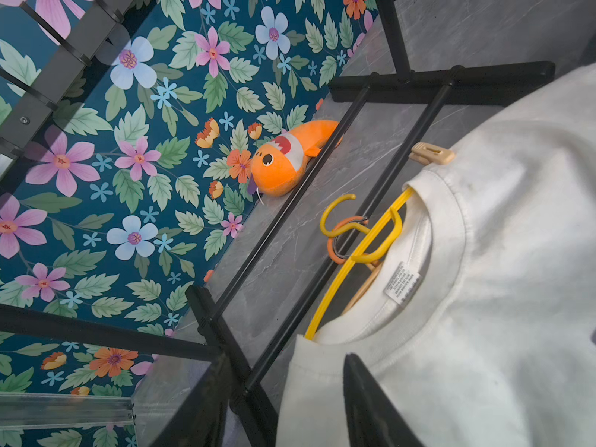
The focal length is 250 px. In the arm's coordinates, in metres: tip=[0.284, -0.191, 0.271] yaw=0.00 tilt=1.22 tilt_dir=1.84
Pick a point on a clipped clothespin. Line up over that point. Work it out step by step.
Clipped clothespin: at (427, 154)
Where the gripper would land: (388, 394)
Error right in the image ≈ 0.082 m
Error up in the image ≈ 0.193 m
Image right, in the arm's axes = (cos(yaw), sin(yaw)) = (cos(0.00), sin(0.00)) = (1.000, 0.000)
Image up, in the arm's axes = (-sin(yaw), cos(yaw)) = (0.000, 1.000)
Move = error right × image right + error up × image up = 0.082 × (1.000, 0.000) + 0.193 × (0.000, 1.000) = (0.082, 0.193) m
Target = tip + move = (0.284, -0.191) + (0.082, 0.193) = (0.366, 0.002) m
Length of the move = √(0.082² + 0.193²) = 0.210 m
Lined up before moving (within 0.02 m)? 0.210 ≥ 0.02, so no
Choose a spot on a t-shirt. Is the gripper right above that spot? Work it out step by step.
T-shirt: at (514, 354)
Where the gripper would land: (388, 394)
Error right in the image ≈ 0.074 m
Error up in the image ≈ 0.013 m
Image right, in the arm's axes = (cos(yaw), sin(yaw)) = (cos(0.00), sin(0.00)) = (1.000, 0.000)
Image up, in the arm's axes = (-sin(yaw), cos(yaw)) = (0.000, 1.000)
Move = error right × image right + error up × image up = 0.074 × (1.000, 0.000) + 0.013 × (0.000, 1.000) = (0.074, 0.013) m
Target = tip + move = (0.284, -0.191) + (0.074, 0.013) = (0.358, -0.178) m
Length of the move = √(0.074² + 0.013²) = 0.075 m
Lined up (within 0.02 m)? 0.075 ≥ 0.02, so no
